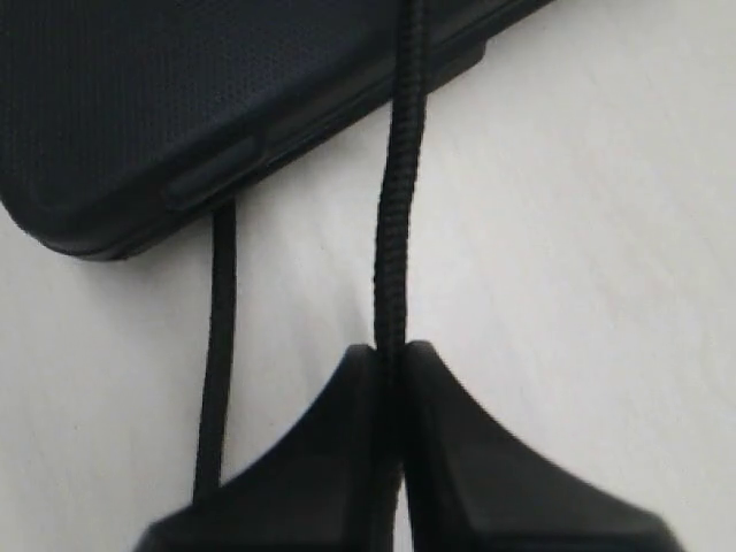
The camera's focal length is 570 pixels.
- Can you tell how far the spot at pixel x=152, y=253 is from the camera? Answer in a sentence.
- It's about 19.7 centimeters away.
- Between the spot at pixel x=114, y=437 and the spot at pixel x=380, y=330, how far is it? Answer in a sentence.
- It comes to 12.1 centimeters.
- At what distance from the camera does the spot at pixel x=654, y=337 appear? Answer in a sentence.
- It's roughly 21.2 centimeters from the lens.
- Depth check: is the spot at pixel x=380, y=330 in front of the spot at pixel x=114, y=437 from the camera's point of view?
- Yes
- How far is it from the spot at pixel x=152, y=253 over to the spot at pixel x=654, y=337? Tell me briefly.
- 18.4 centimeters
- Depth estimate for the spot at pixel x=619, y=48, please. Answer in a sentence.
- The spot at pixel x=619, y=48 sits about 22.4 centimeters away.
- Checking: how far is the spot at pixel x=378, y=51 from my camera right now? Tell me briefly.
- About 14.9 centimeters from the camera.
